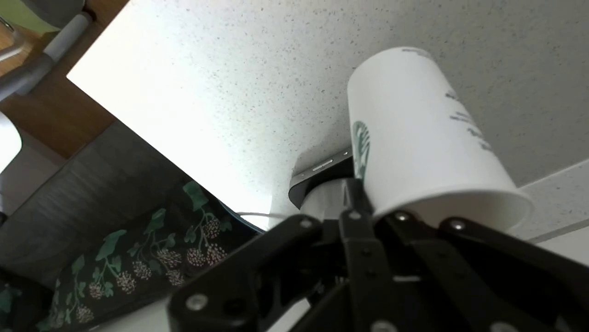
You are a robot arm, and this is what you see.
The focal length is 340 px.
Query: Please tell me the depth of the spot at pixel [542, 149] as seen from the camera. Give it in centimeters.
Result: It's roughly 55.8 centimeters from the lens.
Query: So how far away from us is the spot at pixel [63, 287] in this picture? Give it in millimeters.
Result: Depth: 1388 millimeters.
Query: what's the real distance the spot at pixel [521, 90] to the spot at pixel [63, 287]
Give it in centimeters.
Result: The distance is about 168.0 centimeters.
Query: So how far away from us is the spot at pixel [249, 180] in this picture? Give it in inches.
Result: Somewhere near 25.0 inches.
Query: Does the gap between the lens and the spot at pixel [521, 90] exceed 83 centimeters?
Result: No.
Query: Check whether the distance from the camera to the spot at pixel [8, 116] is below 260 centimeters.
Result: Yes.
